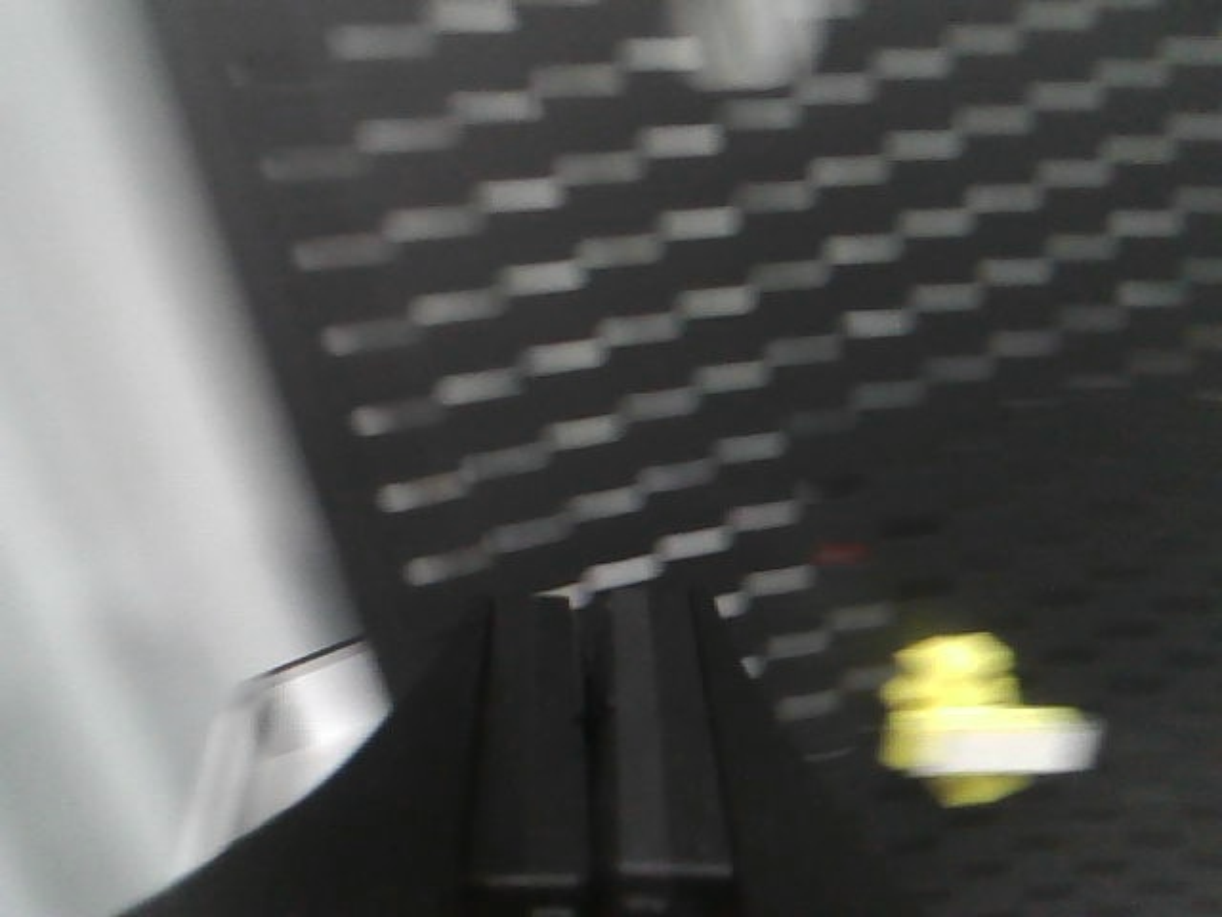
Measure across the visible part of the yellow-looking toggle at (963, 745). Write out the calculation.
Actual size ≈ 3.3 cm
Endpoints: (929, 786), (1017, 681)
Size in the image = sqrt((1017 - 929)^2 + (786 - 681)^2) = 137 px
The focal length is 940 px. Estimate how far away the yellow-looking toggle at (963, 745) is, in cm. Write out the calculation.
Depth = focal length * actual size / size in the image = 940 * 3.3 / 137 = 22.6 cm
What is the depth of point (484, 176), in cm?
17.9
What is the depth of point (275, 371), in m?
0.177
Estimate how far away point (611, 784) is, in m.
0.078
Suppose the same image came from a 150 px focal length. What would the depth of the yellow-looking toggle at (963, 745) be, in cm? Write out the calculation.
Depth = focal length * actual size / size in the image = 150 * 3.3 / 137 = 3.6 cm
